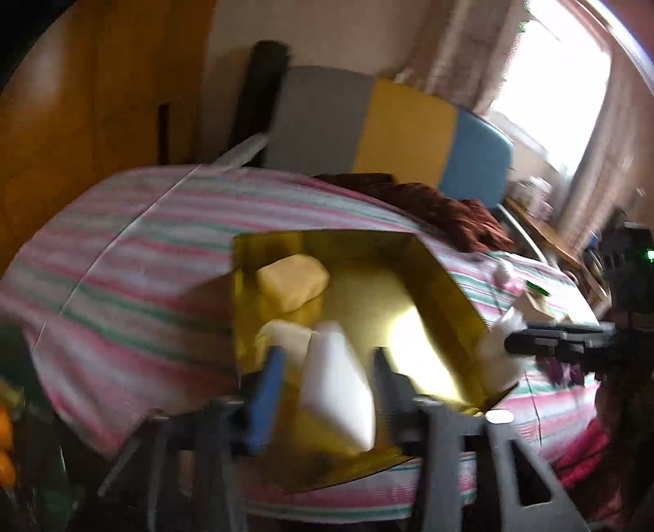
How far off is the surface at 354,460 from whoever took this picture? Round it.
17 cm or so.

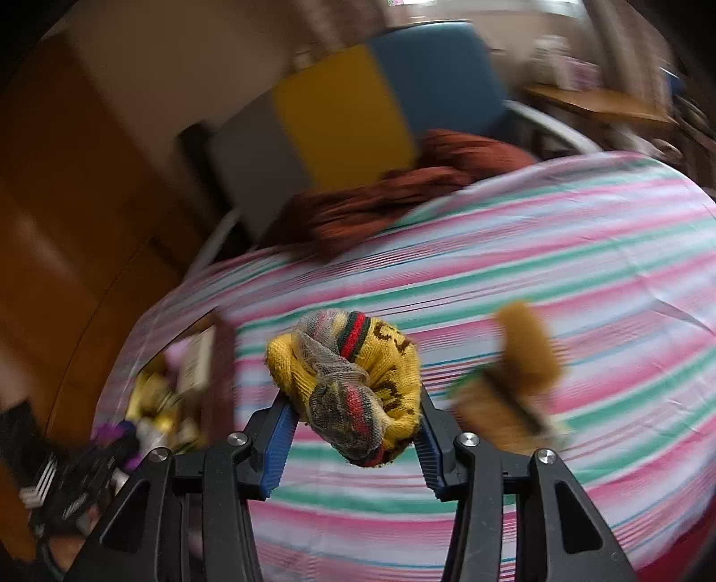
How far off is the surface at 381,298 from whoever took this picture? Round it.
33 cm or so.

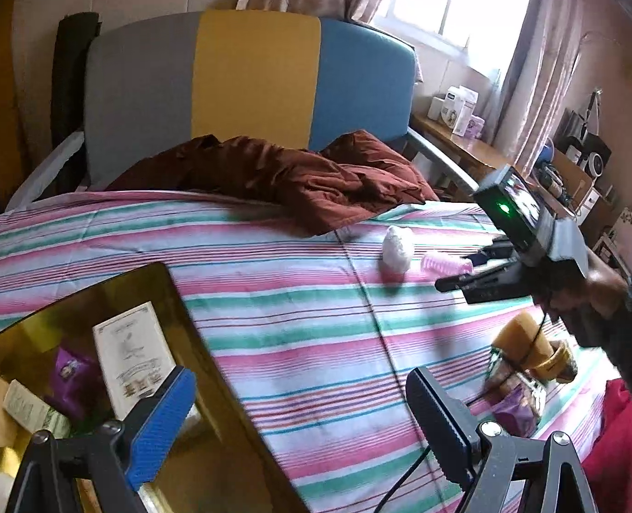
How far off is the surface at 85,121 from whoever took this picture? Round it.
60 cm or so.

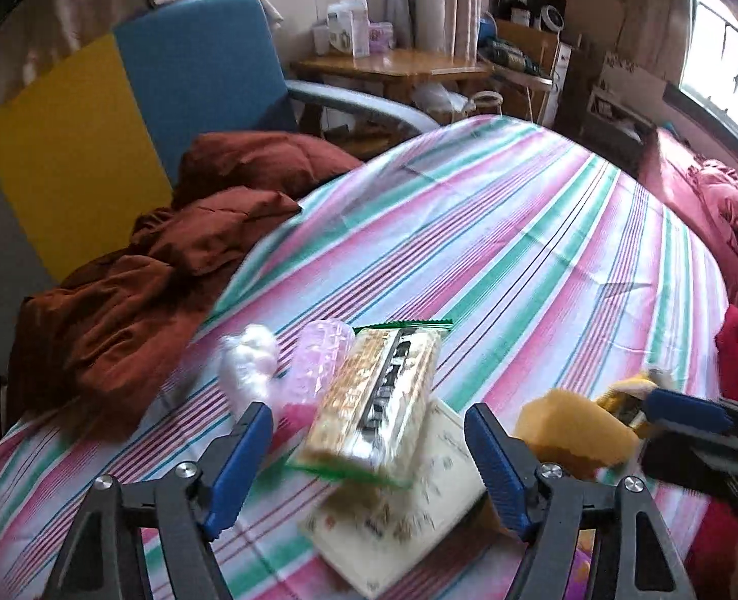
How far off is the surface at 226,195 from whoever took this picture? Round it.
29 cm or so.

